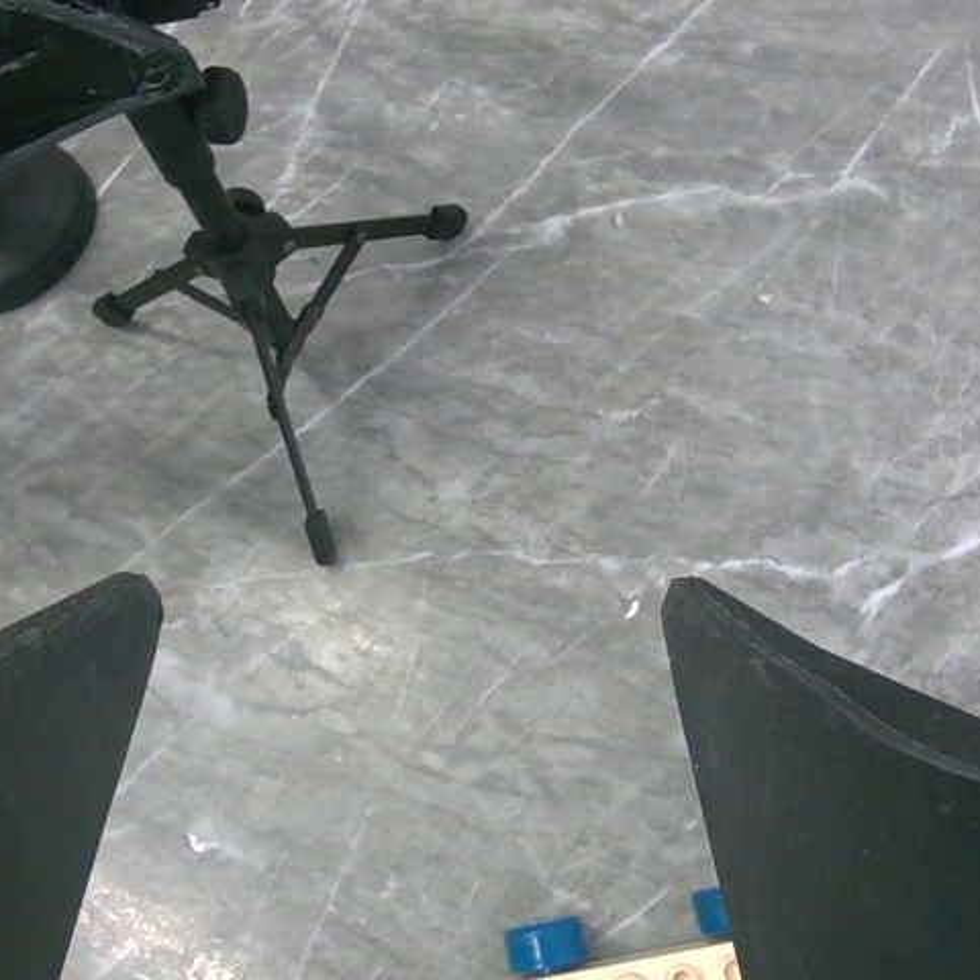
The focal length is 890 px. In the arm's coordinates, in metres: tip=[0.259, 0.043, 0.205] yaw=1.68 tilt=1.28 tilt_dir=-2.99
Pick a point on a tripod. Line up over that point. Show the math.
Tripod: at (246, 239)
Where the gripper would land: (502, 747)
Error right in the picture ≈ -0.083 m
Error up in the picture ≈ 0.172 m
Picture right, in the arm's axes = (cos(yaw), sin(yaw)) = (cos(1.68), sin(1.68)) = (-0.109, 0.994)
Picture up, in the arm's axes = (-sin(yaw), cos(yaw)) = (-0.994, -0.109)
Move = error right * picture right + error up * picture up = -0.083 * (-0.109, 0.994) + 0.172 * (-0.994, -0.109) = (-0.162, -0.101) m
New position = tip + move = (0.259, 0.043) + (-0.162, -0.101) = (0.097, -0.058) m
Distance to move = sqrt((-0.162)^2 + (-0.101)^2) = 0.191 m
Lined up already (within 0.02 m)? 0.191 >= 0.02, so no
